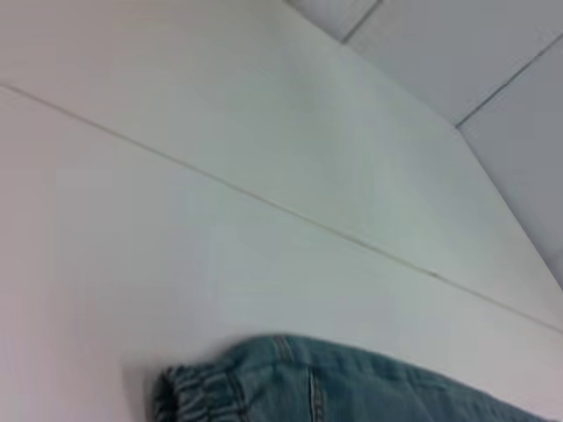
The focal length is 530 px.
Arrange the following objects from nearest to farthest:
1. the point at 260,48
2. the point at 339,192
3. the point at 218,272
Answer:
1. the point at 218,272
2. the point at 339,192
3. the point at 260,48

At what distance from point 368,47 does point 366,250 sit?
2.094ft

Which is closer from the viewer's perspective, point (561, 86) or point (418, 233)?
point (418, 233)

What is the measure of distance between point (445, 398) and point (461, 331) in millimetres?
134

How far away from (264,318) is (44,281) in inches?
5.81

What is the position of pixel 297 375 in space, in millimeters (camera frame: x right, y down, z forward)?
(14, 101, 334)

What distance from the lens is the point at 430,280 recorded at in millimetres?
601

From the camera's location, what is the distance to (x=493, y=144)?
1.15m

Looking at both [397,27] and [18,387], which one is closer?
[18,387]

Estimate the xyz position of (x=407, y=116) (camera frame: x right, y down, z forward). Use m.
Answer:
(0.250, -0.185, 1.020)

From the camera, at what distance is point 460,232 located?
781 millimetres

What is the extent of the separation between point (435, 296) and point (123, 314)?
1.266 ft

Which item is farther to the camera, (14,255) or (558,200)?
(558,200)

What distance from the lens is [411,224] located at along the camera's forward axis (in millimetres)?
670

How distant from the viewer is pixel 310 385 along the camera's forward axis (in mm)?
339

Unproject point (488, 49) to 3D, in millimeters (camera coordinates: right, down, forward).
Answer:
(429, -332, 1091)

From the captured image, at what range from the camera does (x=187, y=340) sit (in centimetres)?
30.7

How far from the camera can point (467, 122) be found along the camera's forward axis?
1215mm

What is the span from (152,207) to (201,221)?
4.1 cm

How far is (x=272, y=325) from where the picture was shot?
1.198 ft

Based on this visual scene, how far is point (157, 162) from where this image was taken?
39.8 cm

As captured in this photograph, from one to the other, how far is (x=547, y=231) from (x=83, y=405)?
3.252ft

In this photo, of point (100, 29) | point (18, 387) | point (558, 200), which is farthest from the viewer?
point (558, 200)
